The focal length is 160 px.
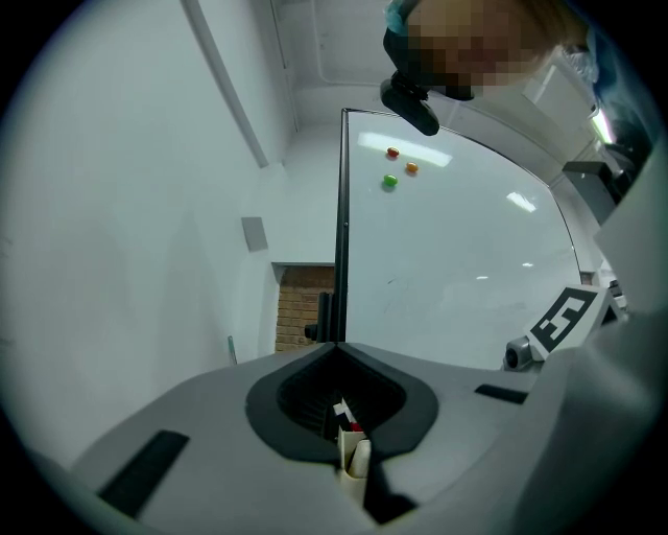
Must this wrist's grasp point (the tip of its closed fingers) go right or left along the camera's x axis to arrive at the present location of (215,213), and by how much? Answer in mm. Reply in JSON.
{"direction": "left", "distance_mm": 587}

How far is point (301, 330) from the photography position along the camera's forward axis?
3.322 ft

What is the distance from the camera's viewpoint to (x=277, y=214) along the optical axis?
40.16 inches

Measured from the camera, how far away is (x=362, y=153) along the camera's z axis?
0.304 m

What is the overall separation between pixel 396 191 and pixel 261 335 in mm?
1001

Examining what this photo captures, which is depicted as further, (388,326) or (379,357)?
(388,326)

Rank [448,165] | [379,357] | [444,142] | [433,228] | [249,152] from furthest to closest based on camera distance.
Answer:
[249,152] → [444,142] → [448,165] → [433,228] → [379,357]

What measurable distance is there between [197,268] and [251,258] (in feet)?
1.254

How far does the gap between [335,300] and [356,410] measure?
0.147m

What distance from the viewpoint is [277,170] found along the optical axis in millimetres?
997

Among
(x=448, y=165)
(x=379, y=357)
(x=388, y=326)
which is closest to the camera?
(x=379, y=357)

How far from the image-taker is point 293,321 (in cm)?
102.7

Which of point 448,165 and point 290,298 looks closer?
point 448,165

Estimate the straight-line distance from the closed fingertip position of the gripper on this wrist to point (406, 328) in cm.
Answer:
14.4

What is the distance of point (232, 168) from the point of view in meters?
0.702

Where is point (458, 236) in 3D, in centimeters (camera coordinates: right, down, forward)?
(23.5, -5.9, 25.1)

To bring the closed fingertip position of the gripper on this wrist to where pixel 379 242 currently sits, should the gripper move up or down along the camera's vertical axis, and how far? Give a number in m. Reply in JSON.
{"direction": "up", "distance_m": 0.093}

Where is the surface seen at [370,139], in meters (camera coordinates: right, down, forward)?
(0.087, -0.316, 0.320)

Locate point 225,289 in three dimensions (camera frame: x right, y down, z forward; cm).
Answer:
(-57.1, 11.8, 72.9)

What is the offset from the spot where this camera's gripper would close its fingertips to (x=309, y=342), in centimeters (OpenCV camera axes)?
(-17.7, 44.7, 88.1)

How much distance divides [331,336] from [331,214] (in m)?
0.983

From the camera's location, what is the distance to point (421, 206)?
0.266m

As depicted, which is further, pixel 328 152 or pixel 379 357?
pixel 328 152

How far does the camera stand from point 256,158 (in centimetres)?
91.1

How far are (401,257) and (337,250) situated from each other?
0.102m

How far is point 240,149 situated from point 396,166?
3.158ft

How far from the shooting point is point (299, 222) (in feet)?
3.452
